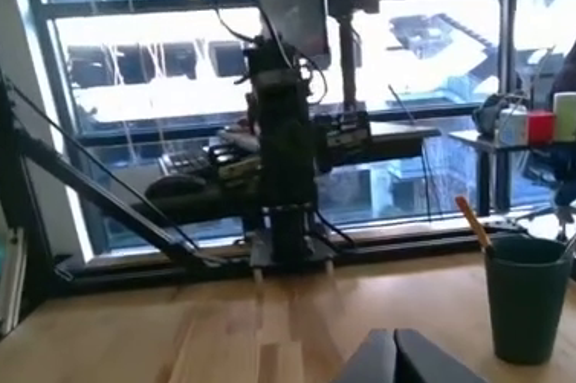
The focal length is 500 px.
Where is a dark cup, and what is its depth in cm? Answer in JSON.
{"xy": [529, 270], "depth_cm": 42.5}
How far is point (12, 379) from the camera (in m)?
0.504
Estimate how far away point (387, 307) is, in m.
0.615
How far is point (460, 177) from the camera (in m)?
3.559
